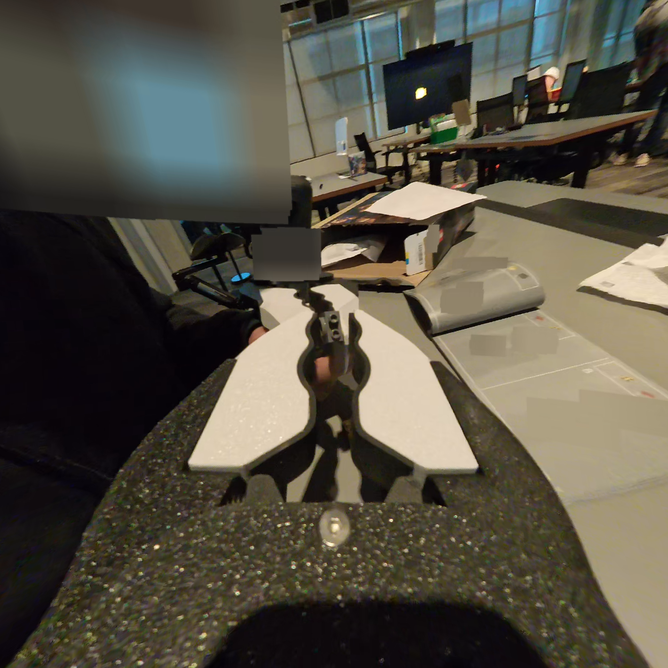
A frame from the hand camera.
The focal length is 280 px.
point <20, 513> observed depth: 12.7 centimeters
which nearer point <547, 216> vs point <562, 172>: Point <547, 216>
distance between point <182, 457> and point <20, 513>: 13.5 centimeters
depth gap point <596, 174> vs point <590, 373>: 303.9 centimeters
